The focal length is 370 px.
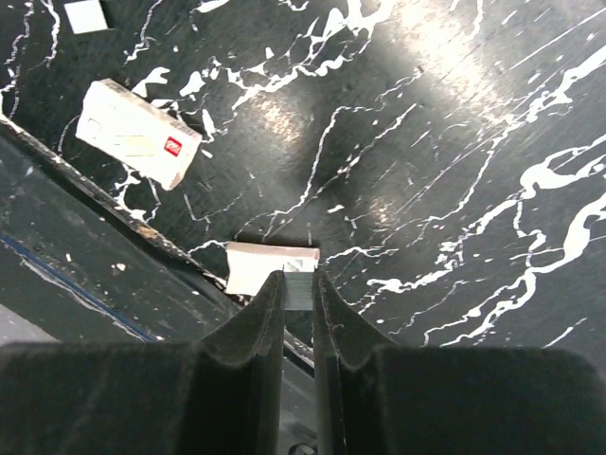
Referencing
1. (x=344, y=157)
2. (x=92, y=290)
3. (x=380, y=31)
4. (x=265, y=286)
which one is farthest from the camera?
(x=92, y=290)

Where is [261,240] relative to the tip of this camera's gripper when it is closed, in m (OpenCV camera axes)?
(-0.024, -0.014, 0.077)

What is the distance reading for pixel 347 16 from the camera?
16.7 cm

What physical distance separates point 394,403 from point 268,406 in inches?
1.79

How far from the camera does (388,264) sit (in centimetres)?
22.6

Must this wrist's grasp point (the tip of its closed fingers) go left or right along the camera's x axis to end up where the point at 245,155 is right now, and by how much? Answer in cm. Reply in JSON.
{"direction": "left", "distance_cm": 3.0}

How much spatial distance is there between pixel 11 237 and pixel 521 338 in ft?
1.135

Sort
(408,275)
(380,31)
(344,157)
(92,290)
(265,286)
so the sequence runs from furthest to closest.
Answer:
1. (92,290)
2. (408,275)
3. (344,157)
4. (380,31)
5. (265,286)

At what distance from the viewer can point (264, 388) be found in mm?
66

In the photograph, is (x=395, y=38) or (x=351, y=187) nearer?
(x=395, y=38)

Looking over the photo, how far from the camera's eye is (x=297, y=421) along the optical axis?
30.7 centimetres

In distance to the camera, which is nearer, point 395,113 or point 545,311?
point 395,113

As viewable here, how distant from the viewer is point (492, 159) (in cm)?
19.1

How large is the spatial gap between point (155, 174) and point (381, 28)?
13.1cm

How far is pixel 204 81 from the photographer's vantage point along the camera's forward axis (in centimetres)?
18.7

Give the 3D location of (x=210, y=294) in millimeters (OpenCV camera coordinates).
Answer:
(-64, 43, 256)

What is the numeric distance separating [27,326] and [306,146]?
258 mm

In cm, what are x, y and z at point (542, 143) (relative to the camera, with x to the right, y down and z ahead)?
(12.0, -4.4, 18.5)

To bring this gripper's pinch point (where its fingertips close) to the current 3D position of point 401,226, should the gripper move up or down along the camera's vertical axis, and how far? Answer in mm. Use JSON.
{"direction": "up", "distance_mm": 23}

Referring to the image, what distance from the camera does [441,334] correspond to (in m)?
0.247

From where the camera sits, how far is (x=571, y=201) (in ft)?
0.647

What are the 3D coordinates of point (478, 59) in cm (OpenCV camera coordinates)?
(8.1, -8.0, 17.0)

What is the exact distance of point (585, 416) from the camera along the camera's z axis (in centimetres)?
3.0

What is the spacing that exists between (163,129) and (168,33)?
0.046 meters

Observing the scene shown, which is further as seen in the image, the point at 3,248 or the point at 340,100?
the point at 3,248

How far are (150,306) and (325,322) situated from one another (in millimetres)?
209

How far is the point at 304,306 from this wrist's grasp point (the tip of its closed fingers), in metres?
0.014
